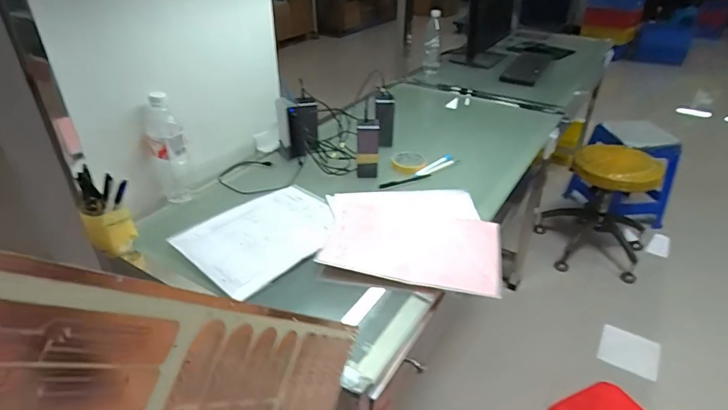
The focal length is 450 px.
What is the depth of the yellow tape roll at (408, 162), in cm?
109.1
